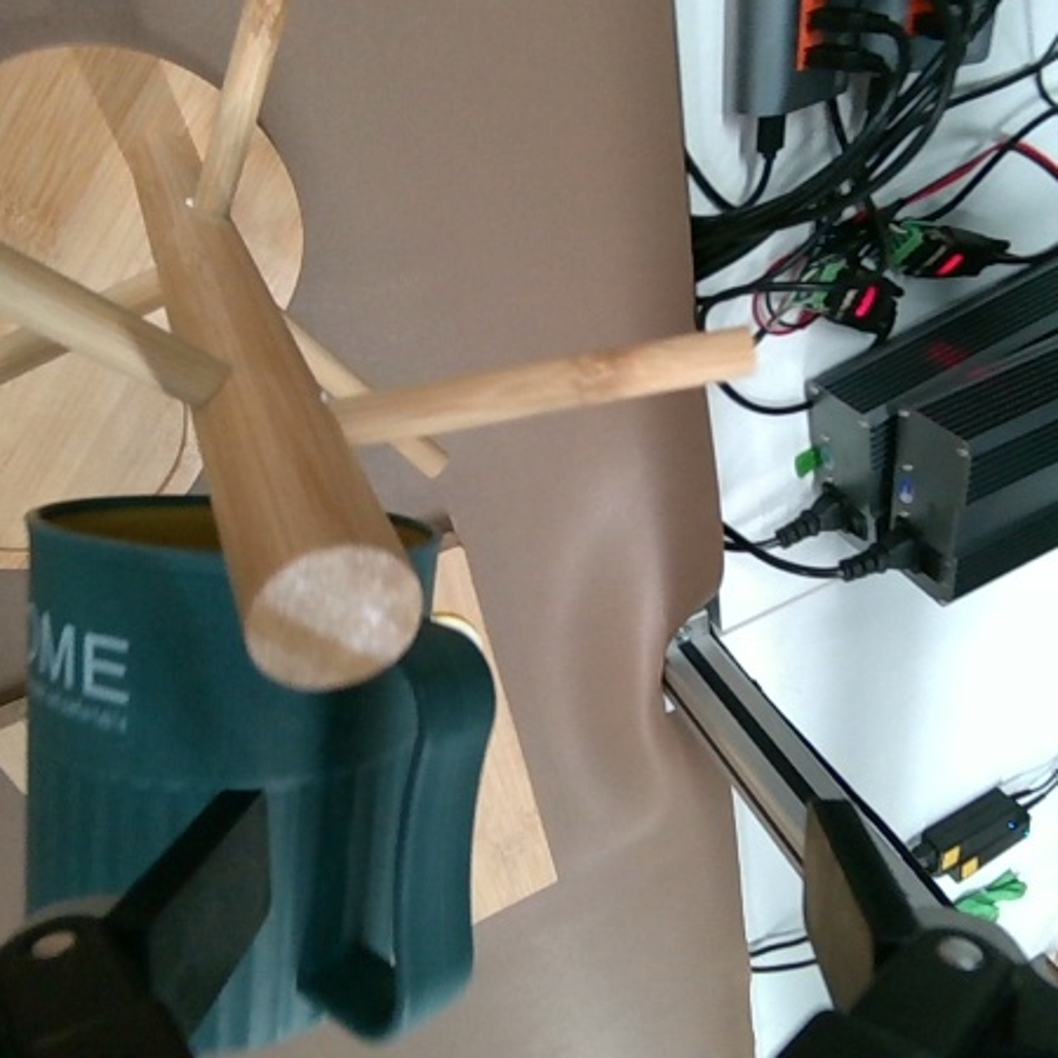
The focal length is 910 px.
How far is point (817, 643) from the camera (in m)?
0.711
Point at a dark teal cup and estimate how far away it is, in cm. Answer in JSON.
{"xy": [156, 715], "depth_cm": 14.6}
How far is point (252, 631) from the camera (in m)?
0.118
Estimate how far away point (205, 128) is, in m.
0.330
